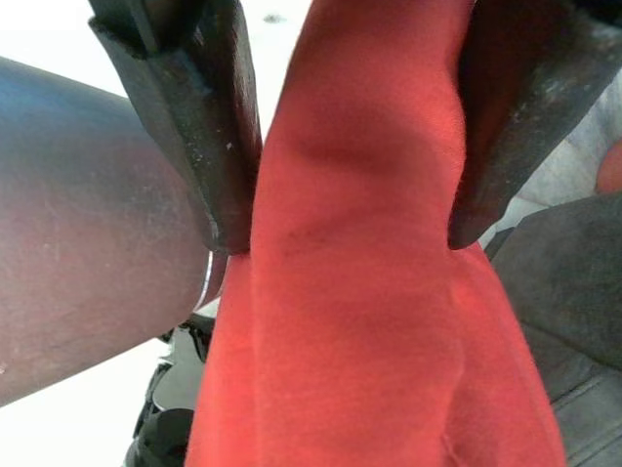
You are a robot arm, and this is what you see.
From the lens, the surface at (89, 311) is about 3.8in away.
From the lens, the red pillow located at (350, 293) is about 2.3in away.
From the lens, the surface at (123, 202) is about 3.9in away.
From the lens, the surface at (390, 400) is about 2.2in away.
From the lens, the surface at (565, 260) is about 18.6in away.
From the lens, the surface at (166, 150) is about 2.4in away.
